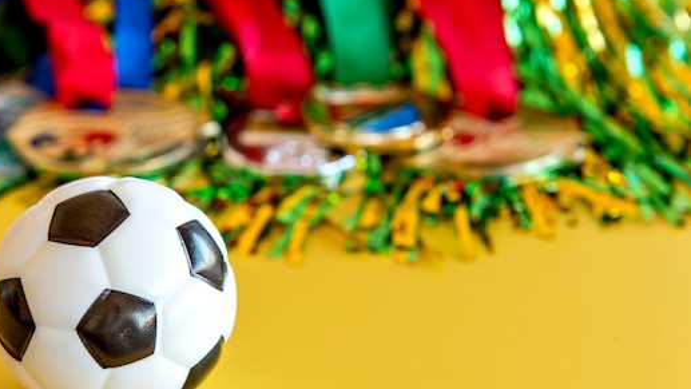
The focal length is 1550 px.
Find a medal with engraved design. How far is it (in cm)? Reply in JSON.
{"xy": [110, 135], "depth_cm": 52.1}
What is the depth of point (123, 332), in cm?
34.6
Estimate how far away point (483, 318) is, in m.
0.424
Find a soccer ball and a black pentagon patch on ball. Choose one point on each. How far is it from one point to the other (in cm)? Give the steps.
Soccer ball: at (111, 297), depth ≈ 34.7 cm
Black pentagon patch on ball: at (87, 218), depth ≈ 35.5 cm
Offset across the image ≈ 1.9 cm
Depth offset = 35.5 − 34.7 = 0.8 cm
Distance = √(offset across the image² + depth offset²) = √(1.9² + 0.8²) = 2.1 cm
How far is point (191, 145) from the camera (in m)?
0.517
